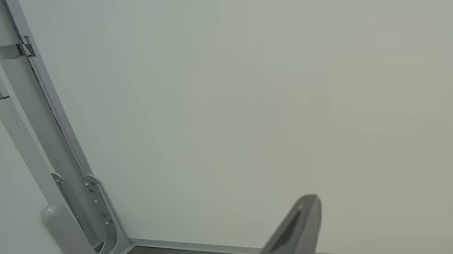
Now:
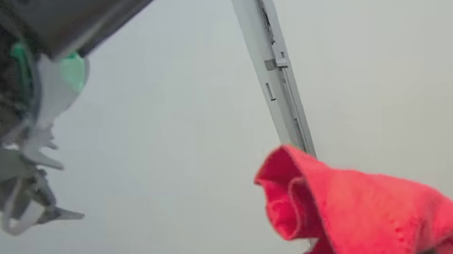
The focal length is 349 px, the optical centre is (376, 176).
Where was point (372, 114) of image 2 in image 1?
[156, 118]
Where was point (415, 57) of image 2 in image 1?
[198, 54]
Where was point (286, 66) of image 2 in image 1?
[32, 55]
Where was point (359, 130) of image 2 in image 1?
[143, 137]
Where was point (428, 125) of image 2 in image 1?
[223, 132]
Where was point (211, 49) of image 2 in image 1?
out of view
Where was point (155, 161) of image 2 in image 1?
out of view
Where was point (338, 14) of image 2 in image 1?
out of view
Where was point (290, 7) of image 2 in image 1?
out of view
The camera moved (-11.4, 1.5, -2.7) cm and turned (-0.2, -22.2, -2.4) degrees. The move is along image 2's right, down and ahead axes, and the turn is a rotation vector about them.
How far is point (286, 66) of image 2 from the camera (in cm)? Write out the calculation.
In image 1: (32, 55)
Lens distortion: too large to triangulate
Depth ≈ 75.9 cm
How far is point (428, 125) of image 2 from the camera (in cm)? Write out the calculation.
In image 1: (223, 132)
Lens distortion: small
Corrected for the turn = (223, 132) rotated by (0.2, 22.2, 2.4) degrees = (369, 131)
Disparity in x = 369 − 428 = -59 px
Pixels from centre = 369 − 376 = -7 px
Depth = (focal length × move right − pixels from centre × move ahead) / disparity = (349 × (-11.4) − (-7) × (-2.7)) / (-59) = (-3978.6 − 18.9) / (-59) = -3997.5 / (-59) = 67.8 cm
